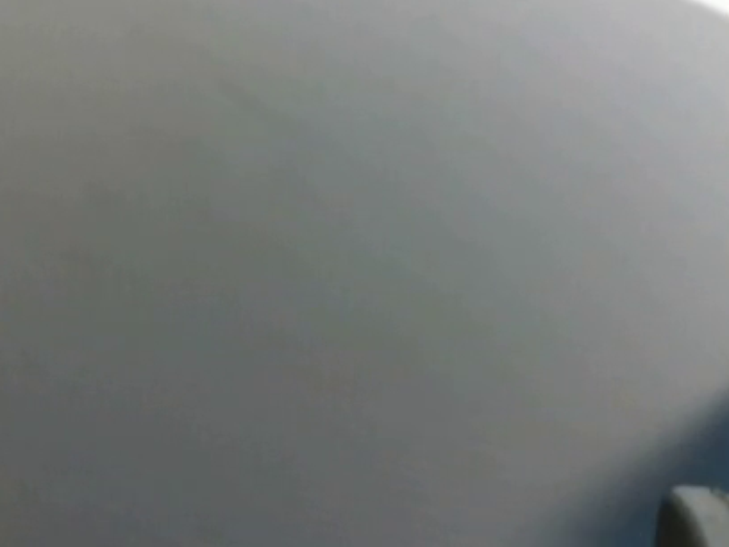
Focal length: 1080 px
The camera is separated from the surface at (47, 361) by 0.202 m.
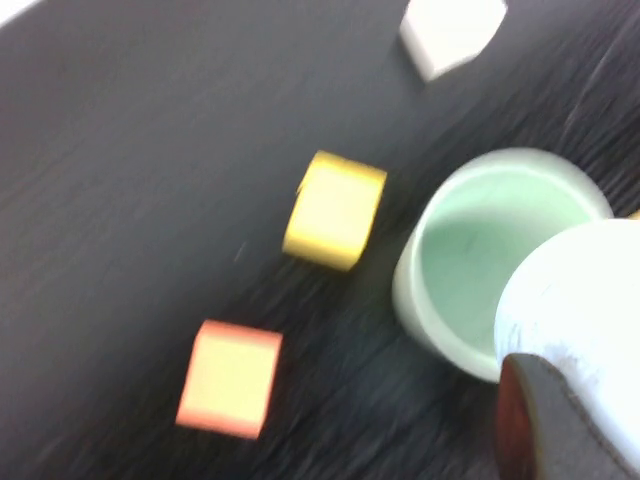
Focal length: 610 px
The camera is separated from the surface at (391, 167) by 0.339 m.
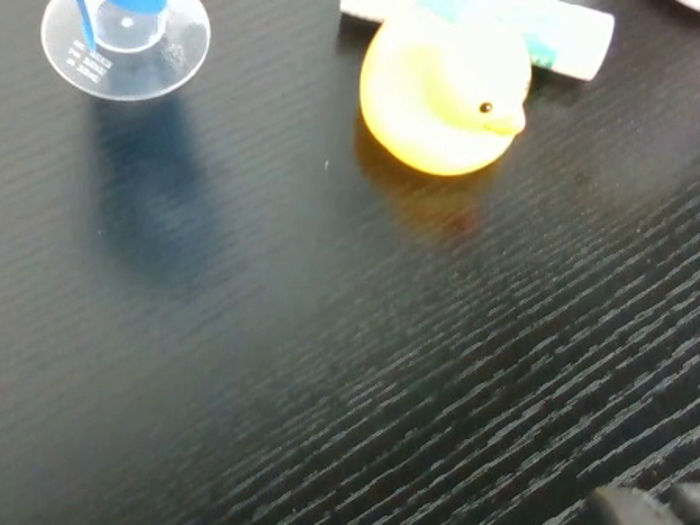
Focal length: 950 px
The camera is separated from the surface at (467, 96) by 0.266 m.
